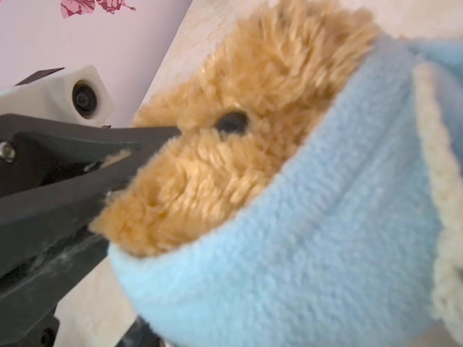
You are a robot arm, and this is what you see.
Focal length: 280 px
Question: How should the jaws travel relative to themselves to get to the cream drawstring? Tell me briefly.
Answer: 4.3cm right, 6.2cm up and 1.4cm back to reach the cream drawstring.

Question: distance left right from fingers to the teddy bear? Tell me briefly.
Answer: Approximately 3.1cm right.

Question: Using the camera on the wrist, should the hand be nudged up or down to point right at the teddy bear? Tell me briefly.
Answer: I'd say up.

